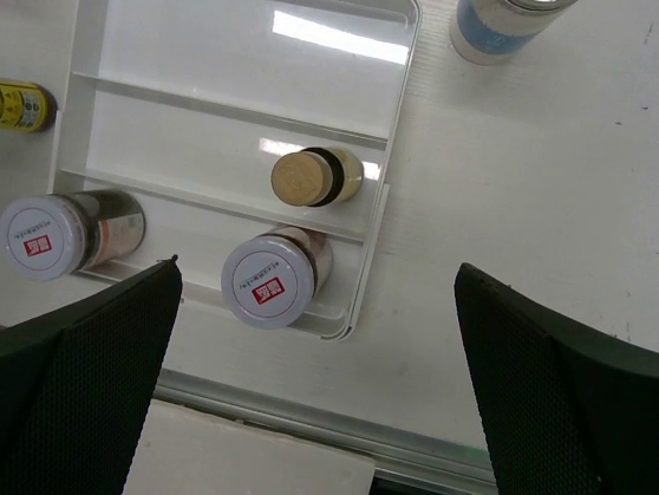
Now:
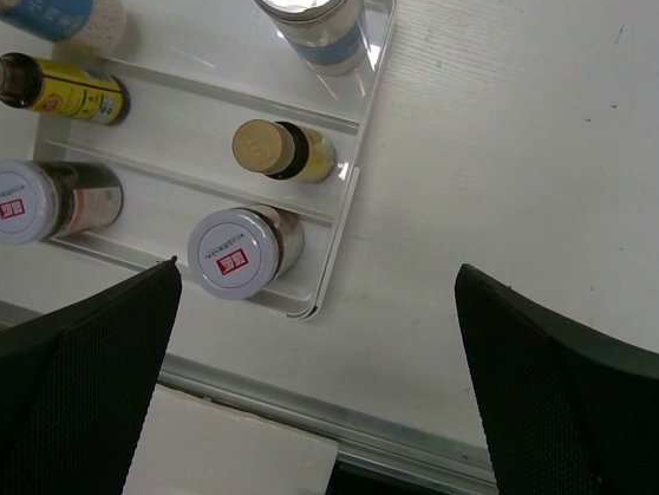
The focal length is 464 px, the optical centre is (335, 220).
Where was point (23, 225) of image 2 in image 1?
[51, 261]
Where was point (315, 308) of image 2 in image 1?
[350, 329]
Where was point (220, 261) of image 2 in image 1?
[255, 291]
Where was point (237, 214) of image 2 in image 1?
[271, 242]
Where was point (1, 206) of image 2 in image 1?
[27, 243]
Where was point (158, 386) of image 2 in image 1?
[190, 411]
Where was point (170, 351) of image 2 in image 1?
[199, 373]
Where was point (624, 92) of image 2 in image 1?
[654, 93]
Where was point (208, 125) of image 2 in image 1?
[229, 146]
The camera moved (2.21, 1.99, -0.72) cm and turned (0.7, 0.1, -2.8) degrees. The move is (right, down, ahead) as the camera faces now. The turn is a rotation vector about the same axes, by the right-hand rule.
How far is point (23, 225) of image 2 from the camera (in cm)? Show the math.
Match in image 1: (51, 261)
Lens distortion: small
Without the rotation = (51, 261) rotated by (-0.7, -0.1, 2.8) degrees = (48, 253)
Parallax in y = 253 - 225 = 28 px
Pixels from centre = 253 - 220 = 33 px
Depth = (focal length * move down - pixels from centre * move ahead) / parallax = (464 * 1.99 - 33 * (-0.72)) / 28 = (923.36 - (-23.76)) / 28 = 947.12 / 28 = 33.8 cm
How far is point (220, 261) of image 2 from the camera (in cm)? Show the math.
Match in image 1: (255, 291)
Lens distortion: small
Without the rotation = (255, 291) rotated by (-0.7, -0.1, 2.8) degrees = (250, 293)
Parallax in y = 293 - 261 = 32 px
Pixels from centre = 293 - 220 = 73 px
Depth = (focal length * move down - pixels from centre * move ahead) / parallax = (464 * 1.99 - 73 * (-0.72)) / 32 = (923.36 - (-52.56)) / 32 = 975.92 / 32 = 30.5 cm
